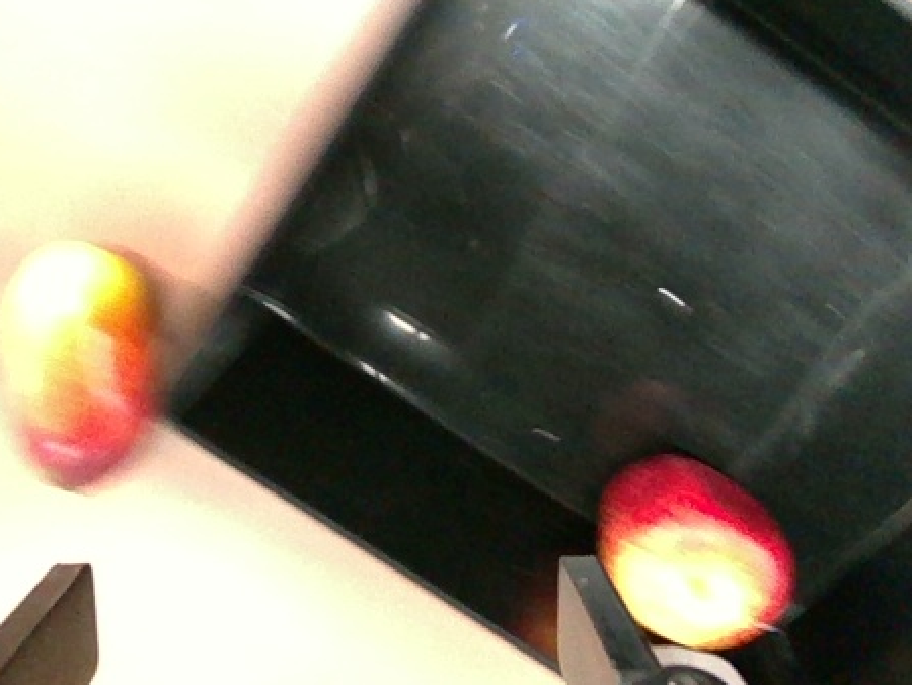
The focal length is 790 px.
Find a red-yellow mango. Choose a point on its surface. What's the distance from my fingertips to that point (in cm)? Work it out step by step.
Where the fingertips would meet: pixel (331, 577), depth ≈ 16.4 cm
Red-yellow mango: pixel (78, 361), depth ≈ 34.7 cm
Ahead = object depth - fingertip depth = 34.7 - 16.4 = 18.3 cm
Right of the fingertips ≈ -12.4 cm
Down from the fingertips ≈ -2.6 cm
Total distance = sqrt(ahead^2 + right^2 + down^2) = sqrt(18.3^2 + (-12.4)^2 + (-2.6)^2) = 22.3 cm
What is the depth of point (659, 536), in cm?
31.5
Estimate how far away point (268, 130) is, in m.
0.342
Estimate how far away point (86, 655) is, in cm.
14.6
